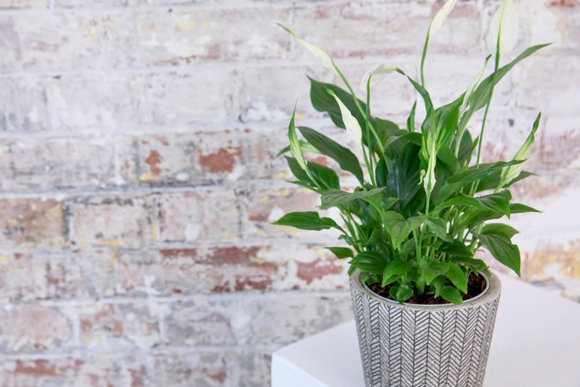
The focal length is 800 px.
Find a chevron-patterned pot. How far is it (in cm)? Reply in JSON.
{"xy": [424, 350], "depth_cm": 76.1}
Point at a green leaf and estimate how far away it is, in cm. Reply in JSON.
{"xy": [500, 74], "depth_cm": 74.2}
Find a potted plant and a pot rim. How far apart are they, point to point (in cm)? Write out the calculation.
Potted plant: at (419, 225), depth ≈ 72.0 cm
Pot rim: at (470, 302), depth ≈ 75.6 cm
Difference across the image ≈ 9.4 cm
Depth difference = 75.6 - 72.0 = 3.6 cm
Straight-line distance = sqrt(difference across the image^2 + depth difference^2) = sqrt(9.4^2 + 3.6^2) = 10.1 cm
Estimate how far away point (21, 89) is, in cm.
113.7
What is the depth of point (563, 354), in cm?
89.3
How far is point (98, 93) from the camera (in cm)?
113.6
